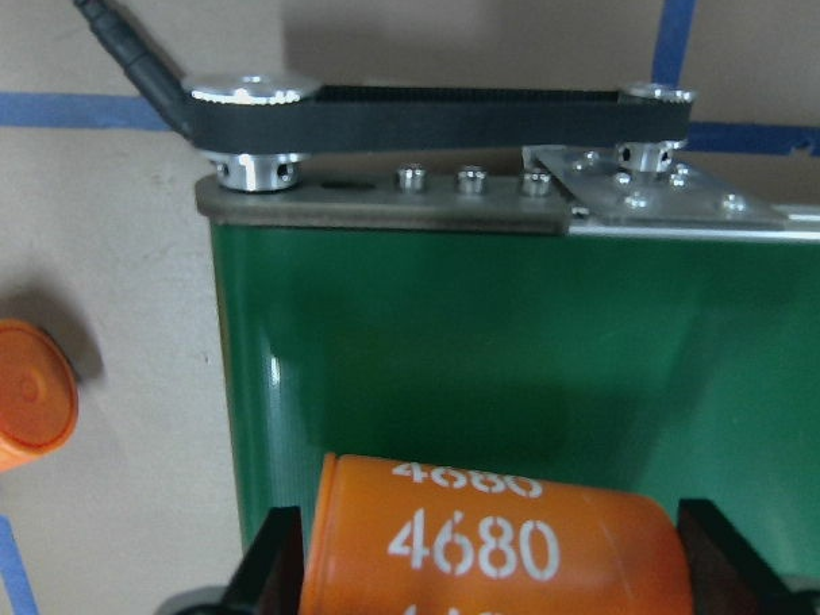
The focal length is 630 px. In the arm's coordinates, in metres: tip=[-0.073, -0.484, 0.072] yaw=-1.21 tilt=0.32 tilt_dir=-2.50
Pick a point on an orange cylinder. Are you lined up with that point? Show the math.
Orange cylinder: pixel (493, 549)
Going straight down, the gripper lands at: (477, 486)
Gap right in the image ≈ -0.003 m
Gap up in the image ≈ 0.018 m (measured parallel to the ground, though from here the point appears below the landing spot)
Image right, in the arm's axes = (cos(yaw), sin(yaw)) = (cos(-1.21), sin(-1.21)) = (0.353, -0.936)
Image up, in the arm's axes = (-sin(yaw), cos(yaw)) = (0.936, 0.353)
Move = gap right · image right + gap up · image up = -0.003 · (0.353, -0.936) + 0.018 · (0.936, 0.353) = (0.016, 0.009) m
New position = tip + move = (-0.073, -0.484) + (0.016, 0.009) = (-0.057, -0.475) m
Distance to move = √(0.016² + 0.009²) = 0.018 m
Lined up (within 0.02 m)? 0.018 < 0.02, so yes
